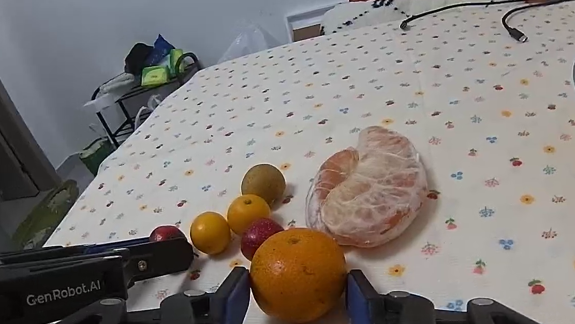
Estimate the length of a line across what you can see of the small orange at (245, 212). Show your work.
Physical size ≈ 2.4 cm
Edge pixels: (228, 223), (264, 200)
Size in the image = sqrt((264 - 228)^2 + (223 - 200)^2) = 43 px
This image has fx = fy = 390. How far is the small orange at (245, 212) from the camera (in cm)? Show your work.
Depth = focal length * physical size / size in the image = 390 * 2.4 / 43 = 21.8 cm
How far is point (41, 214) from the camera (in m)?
2.129
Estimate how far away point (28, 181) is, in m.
2.377
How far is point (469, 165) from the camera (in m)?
0.214
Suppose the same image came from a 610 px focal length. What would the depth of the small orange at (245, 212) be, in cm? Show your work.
Depth = focal length * physical size / size in the image = 610 * 2.4 / 43 = 34.0 cm
